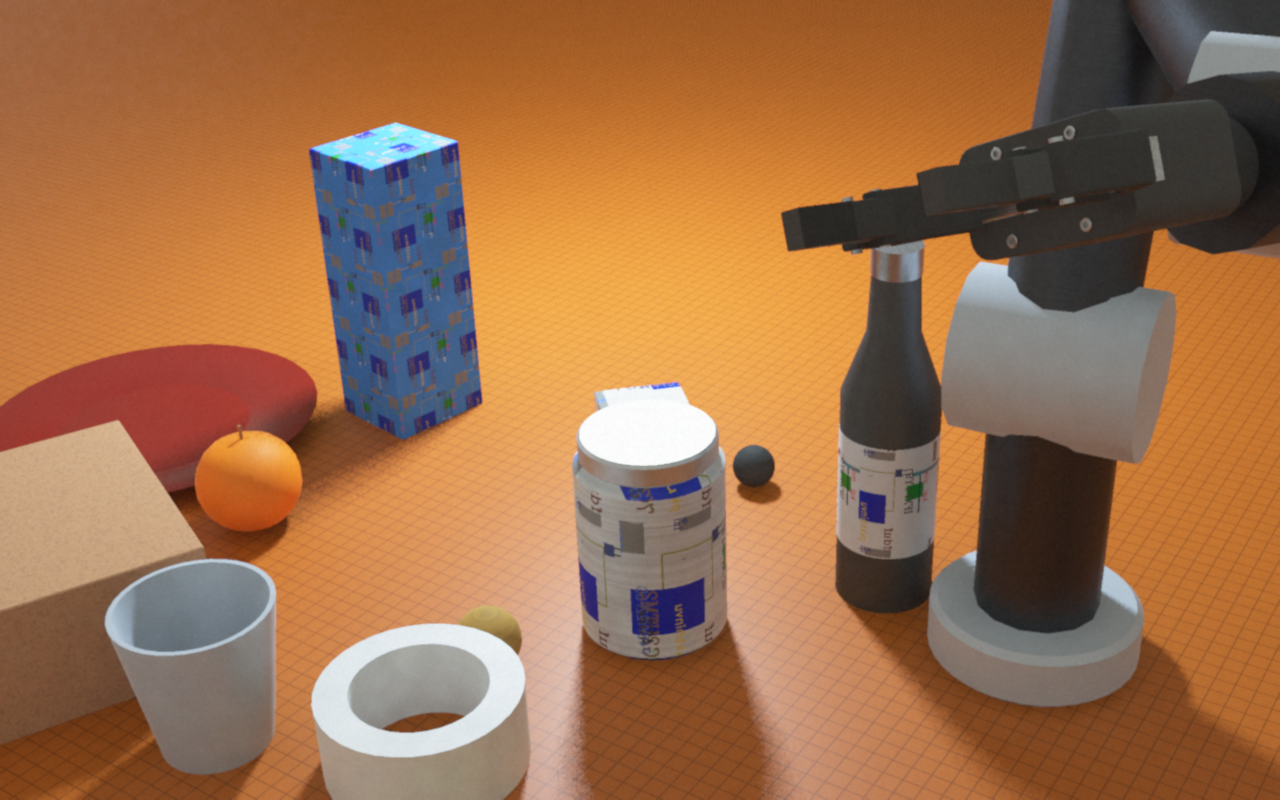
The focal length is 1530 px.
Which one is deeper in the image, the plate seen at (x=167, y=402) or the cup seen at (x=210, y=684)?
the plate
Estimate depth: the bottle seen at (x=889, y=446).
0.888 m
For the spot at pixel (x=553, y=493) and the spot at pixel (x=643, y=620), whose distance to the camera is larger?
the spot at pixel (x=553, y=493)
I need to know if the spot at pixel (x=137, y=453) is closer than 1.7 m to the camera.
yes
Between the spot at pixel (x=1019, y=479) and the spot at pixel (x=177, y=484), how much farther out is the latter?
0.263 m
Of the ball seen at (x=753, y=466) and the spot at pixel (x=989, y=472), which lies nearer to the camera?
the spot at pixel (x=989, y=472)
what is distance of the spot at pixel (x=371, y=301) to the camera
1.123 m
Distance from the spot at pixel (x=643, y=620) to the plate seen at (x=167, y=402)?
0.522 m
